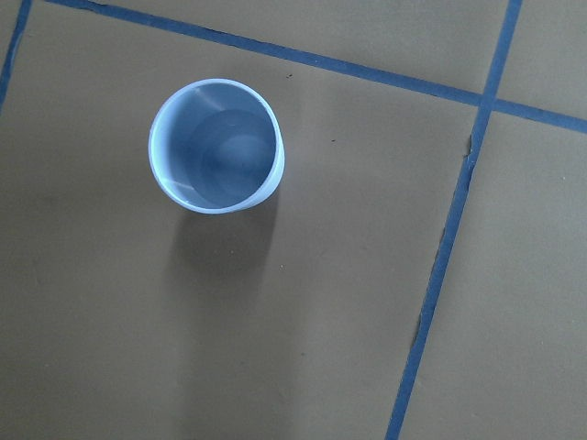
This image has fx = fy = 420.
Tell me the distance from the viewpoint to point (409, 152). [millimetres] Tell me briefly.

Its depth is about 341 mm.

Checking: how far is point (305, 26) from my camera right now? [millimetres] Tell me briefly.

I'd estimate 348 mm.

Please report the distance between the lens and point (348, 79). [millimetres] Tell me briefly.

Depth: 345 mm.

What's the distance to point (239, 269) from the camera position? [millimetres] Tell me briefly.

Around 351 mm.

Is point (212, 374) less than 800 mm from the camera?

yes

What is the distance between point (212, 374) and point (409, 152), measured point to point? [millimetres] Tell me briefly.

Around 243 mm, point to point.

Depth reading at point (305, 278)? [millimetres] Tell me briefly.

Roughly 347 mm.

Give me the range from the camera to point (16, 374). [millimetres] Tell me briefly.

Maybe 363 mm.

